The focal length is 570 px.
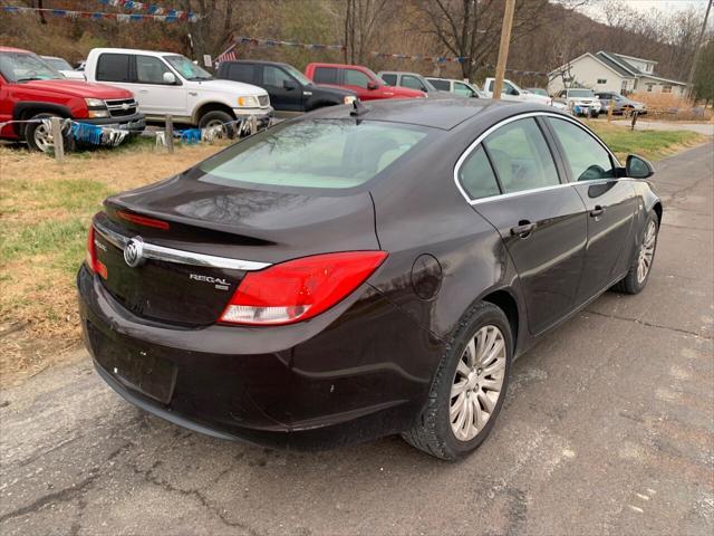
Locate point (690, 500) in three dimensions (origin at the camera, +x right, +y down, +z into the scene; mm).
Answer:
(1428, 997, 2430)

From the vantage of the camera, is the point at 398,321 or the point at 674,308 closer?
the point at 398,321

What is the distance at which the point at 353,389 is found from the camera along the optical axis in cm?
209

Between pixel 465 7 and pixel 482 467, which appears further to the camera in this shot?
pixel 465 7

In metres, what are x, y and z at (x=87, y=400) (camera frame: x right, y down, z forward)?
(-1.46, 0.72, 3.08)

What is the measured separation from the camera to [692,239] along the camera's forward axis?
23.0 feet

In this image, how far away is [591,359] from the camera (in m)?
3.69

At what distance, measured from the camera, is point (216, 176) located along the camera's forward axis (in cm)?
275

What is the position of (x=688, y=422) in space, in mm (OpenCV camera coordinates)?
(1770, 824, 3021)

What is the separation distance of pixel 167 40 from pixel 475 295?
3662 cm

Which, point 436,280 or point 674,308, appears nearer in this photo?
point 436,280

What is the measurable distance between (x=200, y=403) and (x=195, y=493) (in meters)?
0.55

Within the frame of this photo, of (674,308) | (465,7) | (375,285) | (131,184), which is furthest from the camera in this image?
(465,7)

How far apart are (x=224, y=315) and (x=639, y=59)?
89.0m

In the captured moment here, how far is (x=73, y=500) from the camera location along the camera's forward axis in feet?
7.69

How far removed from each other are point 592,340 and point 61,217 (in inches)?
215

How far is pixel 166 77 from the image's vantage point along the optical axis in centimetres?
1209

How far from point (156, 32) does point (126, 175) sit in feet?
97.8

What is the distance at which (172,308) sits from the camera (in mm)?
2146

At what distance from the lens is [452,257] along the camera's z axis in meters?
2.37

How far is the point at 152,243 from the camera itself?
7.17 feet

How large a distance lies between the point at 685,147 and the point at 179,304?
22.0m

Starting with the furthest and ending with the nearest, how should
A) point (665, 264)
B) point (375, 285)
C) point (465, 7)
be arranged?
1. point (465, 7)
2. point (665, 264)
3. point (375, 285)
